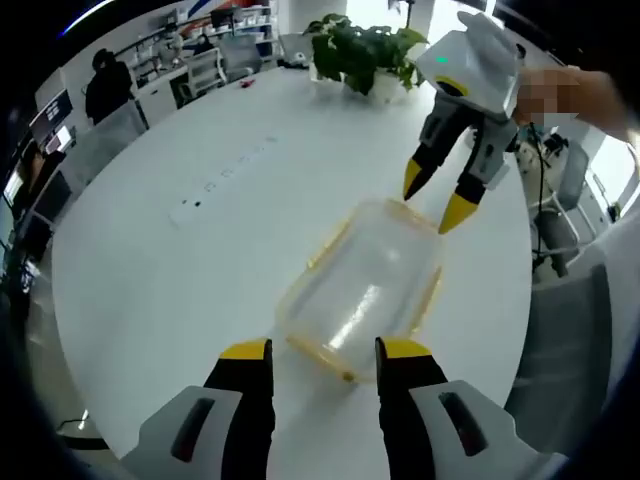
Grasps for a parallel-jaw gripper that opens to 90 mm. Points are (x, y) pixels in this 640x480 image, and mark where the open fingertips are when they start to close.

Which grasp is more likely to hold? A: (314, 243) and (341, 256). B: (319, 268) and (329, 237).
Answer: A

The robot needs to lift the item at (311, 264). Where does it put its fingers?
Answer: [[317, 246], [334, 257]]

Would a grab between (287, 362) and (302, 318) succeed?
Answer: Yes

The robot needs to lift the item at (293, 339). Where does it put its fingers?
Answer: [[291, 354], [301, 327]]

